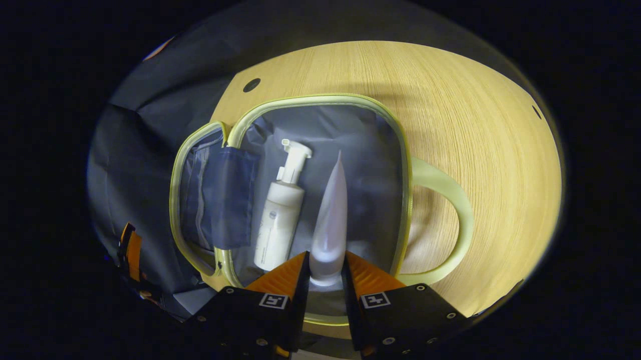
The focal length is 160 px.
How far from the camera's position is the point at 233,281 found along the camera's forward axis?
0.540 ft

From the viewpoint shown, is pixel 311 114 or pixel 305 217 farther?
pixel 305 217

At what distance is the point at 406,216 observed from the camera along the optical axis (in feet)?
0.377

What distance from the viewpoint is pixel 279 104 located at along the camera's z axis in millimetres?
172

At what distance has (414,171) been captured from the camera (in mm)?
135

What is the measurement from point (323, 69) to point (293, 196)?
269 millimetres

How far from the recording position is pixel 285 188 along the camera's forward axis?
0.627 ft

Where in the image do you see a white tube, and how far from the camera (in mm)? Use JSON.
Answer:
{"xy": [331, 215], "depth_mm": 113}

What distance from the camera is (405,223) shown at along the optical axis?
0.374 feet

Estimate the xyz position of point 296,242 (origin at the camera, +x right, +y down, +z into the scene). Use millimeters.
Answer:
(-34, 91, 208)

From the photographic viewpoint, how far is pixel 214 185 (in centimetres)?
17.8

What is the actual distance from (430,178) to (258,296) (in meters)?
0.169

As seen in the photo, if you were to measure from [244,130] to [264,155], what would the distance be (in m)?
0.053

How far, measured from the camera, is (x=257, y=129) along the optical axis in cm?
20.3

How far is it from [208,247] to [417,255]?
1.217 feet

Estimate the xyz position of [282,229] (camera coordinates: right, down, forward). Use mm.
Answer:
(-48, 62, 186)

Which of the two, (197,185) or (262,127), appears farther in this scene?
(197,185)

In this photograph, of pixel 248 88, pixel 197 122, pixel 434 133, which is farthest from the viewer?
pixel 197 122

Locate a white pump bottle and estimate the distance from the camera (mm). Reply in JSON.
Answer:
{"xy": [280, 220], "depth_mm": 186}

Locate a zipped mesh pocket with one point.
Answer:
(193, 193)
